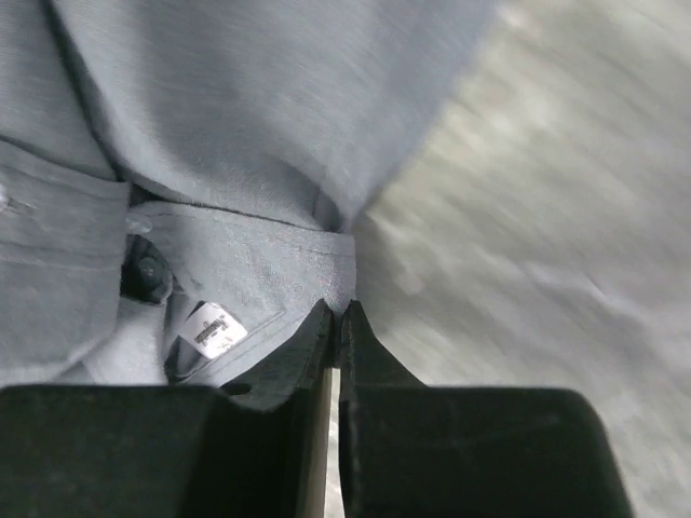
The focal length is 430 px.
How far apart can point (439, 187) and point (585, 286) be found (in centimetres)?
5.5

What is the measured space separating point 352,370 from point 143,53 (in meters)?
0.108

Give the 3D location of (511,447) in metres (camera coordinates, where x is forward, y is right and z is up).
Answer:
(0.031, 0.011, -0.014)

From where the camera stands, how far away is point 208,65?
125mm

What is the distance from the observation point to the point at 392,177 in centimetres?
12.9

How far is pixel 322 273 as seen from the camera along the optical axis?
0.490 ft

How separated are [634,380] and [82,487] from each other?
0.549 ft

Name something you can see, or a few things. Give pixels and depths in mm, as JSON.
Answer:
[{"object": "garment", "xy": [259, 140], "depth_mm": 136}, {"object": "brooch", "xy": [146, 270], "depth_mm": 166}, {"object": "white label", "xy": [211, 329], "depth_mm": 178}]

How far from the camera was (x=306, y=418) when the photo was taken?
7.7 cm

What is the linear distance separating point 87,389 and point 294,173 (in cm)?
11.2

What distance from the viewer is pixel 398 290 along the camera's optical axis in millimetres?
155

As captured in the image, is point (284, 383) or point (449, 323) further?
point (449, 323)

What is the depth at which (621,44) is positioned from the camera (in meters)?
0.093

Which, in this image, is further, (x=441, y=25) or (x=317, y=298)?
(x=317, y=298)

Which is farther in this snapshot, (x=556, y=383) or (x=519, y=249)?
(x=556, y=383)

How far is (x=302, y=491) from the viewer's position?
0.073 m

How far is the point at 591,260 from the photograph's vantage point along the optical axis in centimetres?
12.6

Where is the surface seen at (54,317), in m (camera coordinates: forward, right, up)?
(0.139, -0.099, -0.020)
